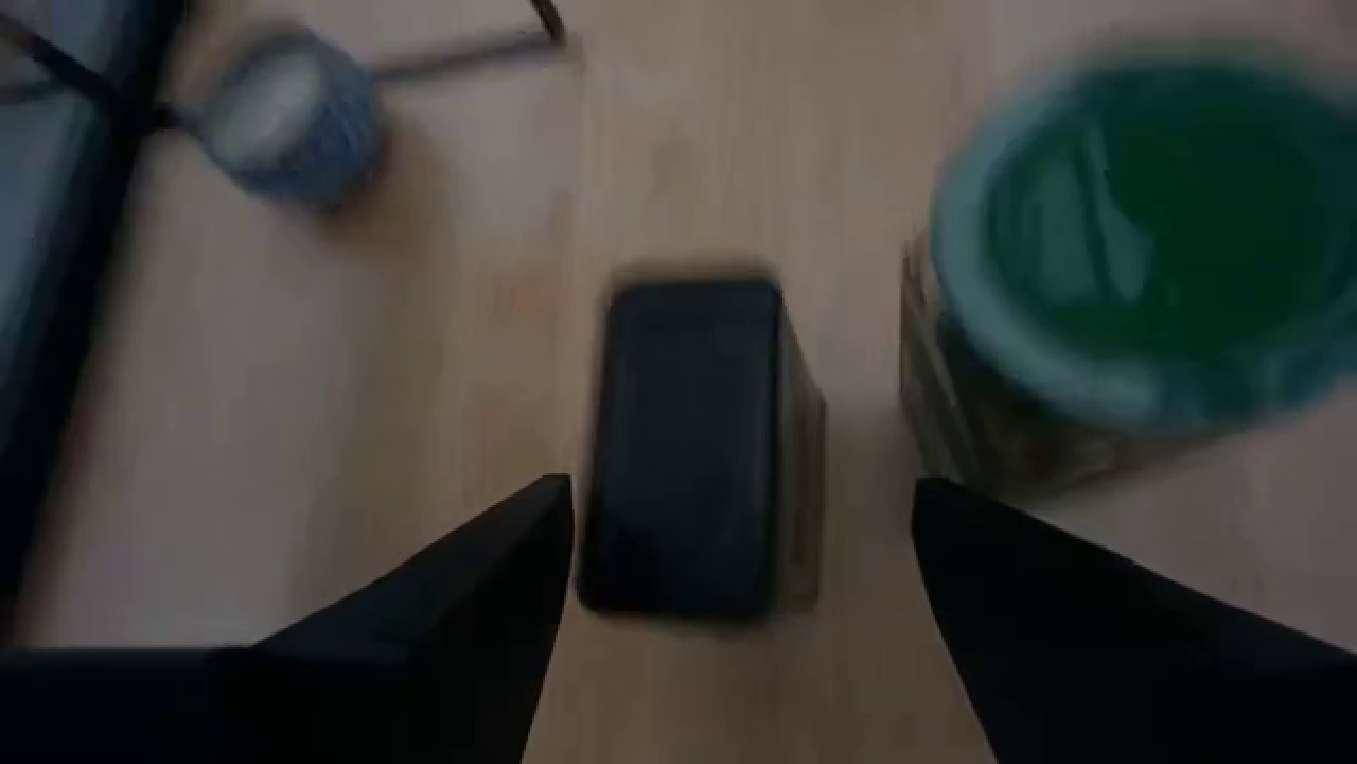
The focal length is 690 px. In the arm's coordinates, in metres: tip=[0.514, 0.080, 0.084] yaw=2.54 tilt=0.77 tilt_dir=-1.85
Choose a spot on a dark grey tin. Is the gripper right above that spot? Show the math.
Dark grey tin: at (690, 444)
Spot straight below the gripper: (746, 507)
Gap right in the picture ≈ -0.005 m
Gap up in the picture ≈ 0.007 m
Picture right, in the arm's axes = (cos(yaw), sin(yaw)) = (cos(2.54), sin(2.54)) = (-0.824, 0.566)
Picture up, in the arm's axes = (-sin(yaw), cos(yaw)) = (-0.566, -0.824)
Move = gap right × picture right + gap up × picture up = -0.005 × (-0.824, 0.566) + 0.007 × (-0.566, -0.824) = (0.000, -0.009) m
Target = tip + move = (0.514, 0.080) + (0.000, -0.009) = (0.514, 0.071) m
Distance to move = √(0.000² + (-0.009)²) = 0.009 m
Lined up (within 0.02 m)? 0.009 < 0.02, so yes
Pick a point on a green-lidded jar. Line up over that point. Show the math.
Green-lidded jar: at (1122, 234)
Spot straight below the gripper: (746, 507)
Gap right in the picture ≈ 0.049 m
Gap up in the picture ≈ 0.019 m
Picture right, in the arm's axes = (cos(yaw), sin(yaw)) = (cos(2.54), sin(2.54)) = (-0.824, 0.566)
Picture up, in the arm's axes = (-sin(yaw), cos(yaw)) = (-0.566, -0.824)
Move = gap right × picture right + gap up × picture up = 0.049 × (-0.824, 0.566) + 0.019 × (-0.566, -0.824) = (-0.051, 0.012) m
Target = tip + move = (0.514, 0.080) + (-0.051, 0.012) = (0.463, 0.092) m
Distance to move = √((-0.051)² + 0.012²) = 0.052 m
Lined up to begin with (within 0.02 m)? 0.052 ≥ 0.02, so no
